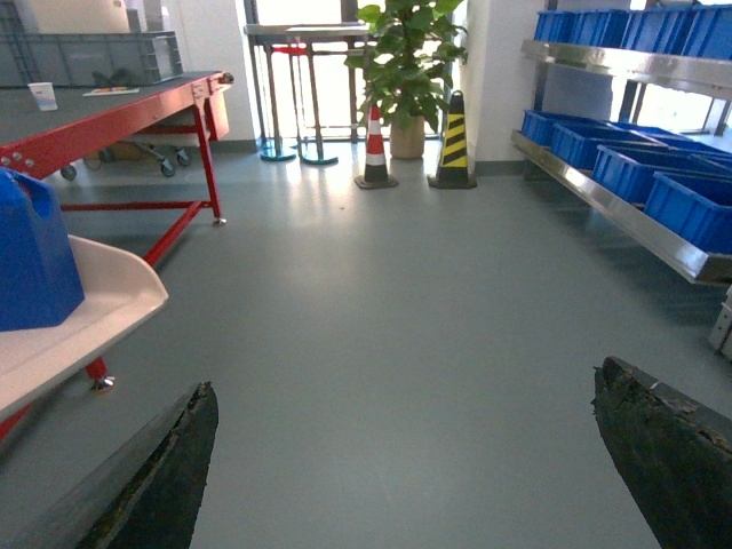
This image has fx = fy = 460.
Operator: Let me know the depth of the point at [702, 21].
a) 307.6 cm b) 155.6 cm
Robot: b
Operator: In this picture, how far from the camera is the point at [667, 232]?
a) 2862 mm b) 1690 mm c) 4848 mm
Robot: b
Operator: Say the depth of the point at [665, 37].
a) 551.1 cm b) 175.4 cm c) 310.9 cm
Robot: b
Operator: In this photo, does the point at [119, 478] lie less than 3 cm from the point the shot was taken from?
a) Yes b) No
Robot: b
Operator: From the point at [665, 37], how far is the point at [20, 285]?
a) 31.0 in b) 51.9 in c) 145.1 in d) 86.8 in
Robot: d
